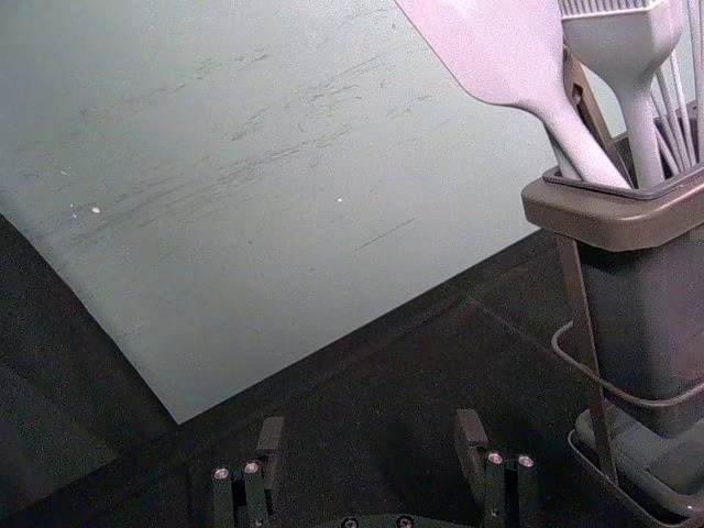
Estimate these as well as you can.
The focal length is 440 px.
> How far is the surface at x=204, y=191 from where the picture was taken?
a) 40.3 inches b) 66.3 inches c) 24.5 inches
c
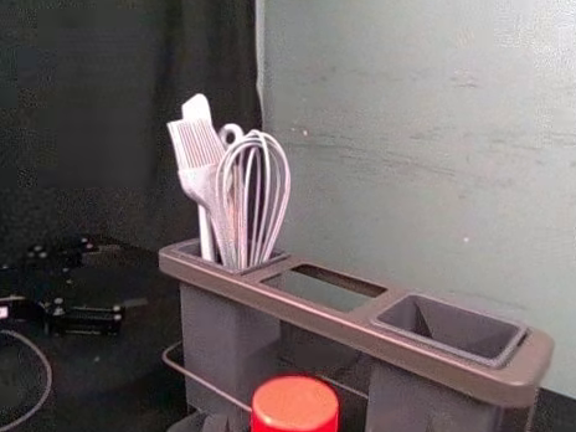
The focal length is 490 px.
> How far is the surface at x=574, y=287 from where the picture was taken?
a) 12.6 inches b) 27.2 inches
b
